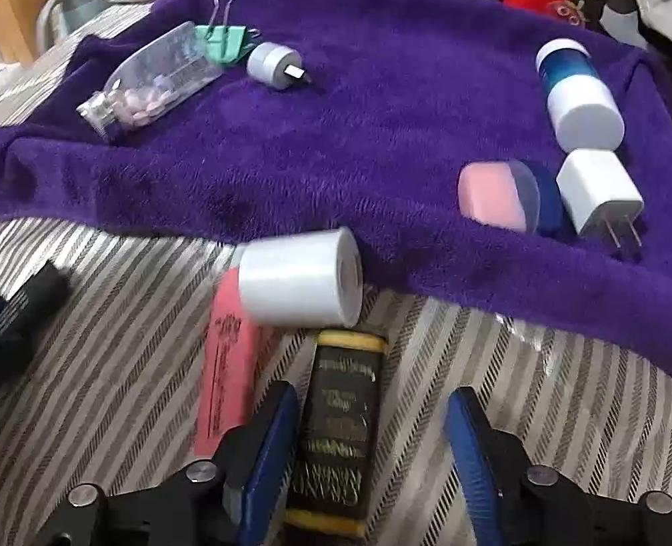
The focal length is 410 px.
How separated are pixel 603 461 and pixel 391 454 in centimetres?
7.2

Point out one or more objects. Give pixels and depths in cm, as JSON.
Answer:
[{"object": "black-and-gold box", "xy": [334, 451], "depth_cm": 10.5}, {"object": "striped bedcover", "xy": [663, 438], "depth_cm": 10.3}]

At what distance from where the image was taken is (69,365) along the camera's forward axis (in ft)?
0.433

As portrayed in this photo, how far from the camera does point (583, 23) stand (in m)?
0.224

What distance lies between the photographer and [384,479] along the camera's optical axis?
10.9cm

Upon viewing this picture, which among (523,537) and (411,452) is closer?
(523,537)

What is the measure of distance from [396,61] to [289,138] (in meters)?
0.093

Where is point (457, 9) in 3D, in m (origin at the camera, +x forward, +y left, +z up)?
(0.220, -0.075, 0.175)

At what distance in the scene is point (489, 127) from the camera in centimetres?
18.4

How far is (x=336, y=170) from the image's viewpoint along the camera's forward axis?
17.0cm

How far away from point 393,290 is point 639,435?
0.104 meters

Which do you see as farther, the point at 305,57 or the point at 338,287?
the point at 305,57

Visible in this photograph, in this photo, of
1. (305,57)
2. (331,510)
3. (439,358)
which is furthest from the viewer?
(305,57)

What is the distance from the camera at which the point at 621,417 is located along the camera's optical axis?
0.109 metres

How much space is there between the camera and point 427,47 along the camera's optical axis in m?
0.229

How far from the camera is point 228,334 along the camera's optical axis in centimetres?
12.4

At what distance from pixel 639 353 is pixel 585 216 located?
0.057 m

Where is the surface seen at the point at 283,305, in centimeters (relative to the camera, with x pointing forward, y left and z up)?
(11.7, 1.5, -0.9)
